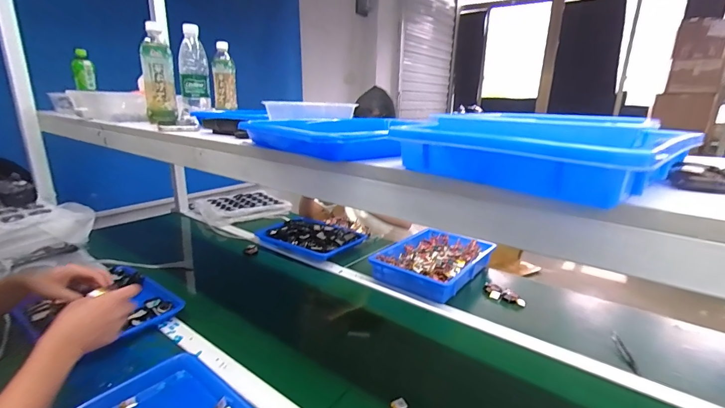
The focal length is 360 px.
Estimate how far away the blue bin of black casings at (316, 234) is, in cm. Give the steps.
Edge pixels: (255, 233), (367, 237)
True size ≈ 38.9 cm
Apparent size = √((367 - 255)² + (237 - 233)²) = 112 px
Distance from the camera = focal length · true size / apparent size = 360 · 38.9 / 112 = 125.0 cm
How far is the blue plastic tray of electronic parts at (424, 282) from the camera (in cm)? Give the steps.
Edge pixels: (368, 260), (496, 244)
True size ≈ 38.7 cm
Apparent size = √((496 - 368)² + (260 - 244)²) = 129 px
Distance from the camera = focal length · true size / apparent size = 360 · 38.7 / 129 = 108.0 cm
